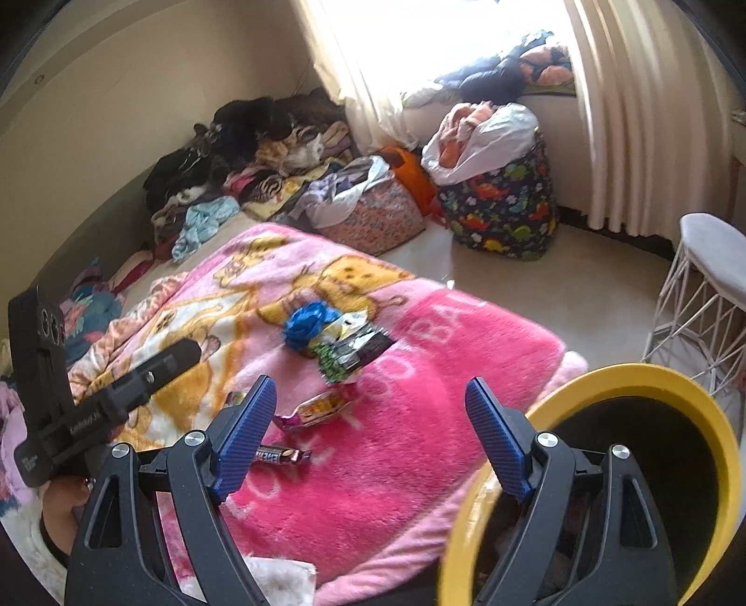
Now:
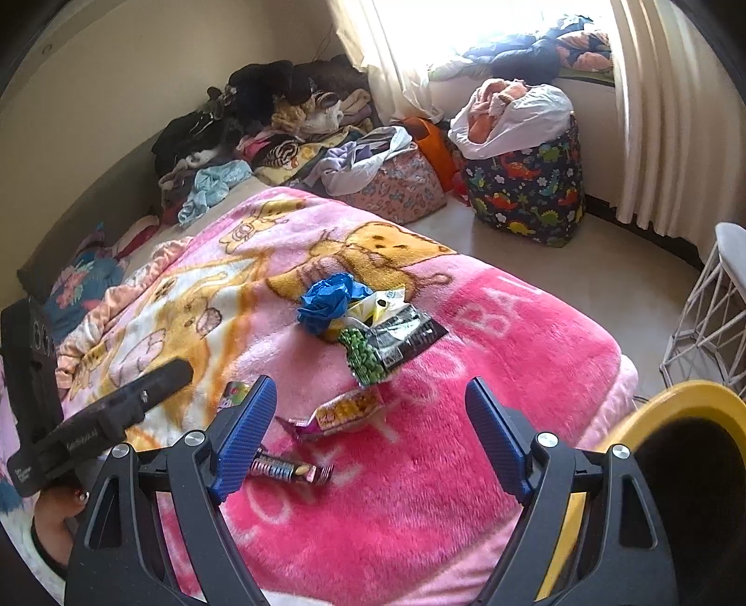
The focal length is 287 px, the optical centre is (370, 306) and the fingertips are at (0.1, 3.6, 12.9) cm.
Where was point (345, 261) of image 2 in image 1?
[321, 291]
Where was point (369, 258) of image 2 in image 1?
[340, 288]
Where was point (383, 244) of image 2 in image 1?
[353, 275]
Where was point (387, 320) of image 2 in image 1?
[350, 335]
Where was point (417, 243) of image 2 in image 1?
[380, 272]
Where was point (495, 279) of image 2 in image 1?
[443, 297]
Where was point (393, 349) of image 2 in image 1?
[351, 355]
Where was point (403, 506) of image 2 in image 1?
[366, 478]
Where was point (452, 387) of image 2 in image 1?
[404, 384]
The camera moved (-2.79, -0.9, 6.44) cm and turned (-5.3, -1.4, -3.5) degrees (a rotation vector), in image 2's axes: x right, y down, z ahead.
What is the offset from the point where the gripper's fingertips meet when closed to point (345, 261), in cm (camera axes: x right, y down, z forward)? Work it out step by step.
Same point in image 1: (321, 291)
Lens distortion: too large to triangulate
Depth by eye ~ 32.6 cm
Right of the camera = (x - centre x) * depth / focal length = (345 - 370) * 32.6 / 287 = -2.8 cm
Down from the camera = (y - centre y) * depth / focal length = (261 - 306) * 32.6 / 287 = -5.1 cm
Offset = (right, down, depth) - fingertips = (-2.8, -5.1, 32.6) - (0.1, 3.6, 12.9) = (-2.9, -8.7, 19.7) cm
If I closed now, would that point be between the fingertips? no
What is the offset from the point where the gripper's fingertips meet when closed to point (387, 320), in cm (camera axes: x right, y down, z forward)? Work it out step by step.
Same point in image 1: (350, 335)
Lens distortion: small
Without the rotation = (350, 335) rotated by (5.3, 1.4, 3.5) degrees = (356, 307)
Disparity in x = 356 - 387 = -31 px
Pixels from centre = 356 - 370 = -14 px
Depth = (focal length * move right - pixels from centre * move ahead) / disparity = (287 * (-2.79) - (-14) * 6.44) / (-31) = (-800.73 - (-90.16)) / (-31) = -710.57 / (-31) = 22.9 cm
Right of the camera = (x - centre x) * depth / focal length = (387 - 370) * 22.9 / 287 = 1.4 cm
Down from the camera = (y - centre y) * depth / focal length = (320 - 306) * 22.9 / 287 = 1.1 cm
Offset = (right, down, depth) - fingertips = (1.4, 1.1, 22.9) - (0.1, 3.6, 12.9) = (1.3, -2.5, 10.0) cm
If I closed now, would that point be between the fingertips? no
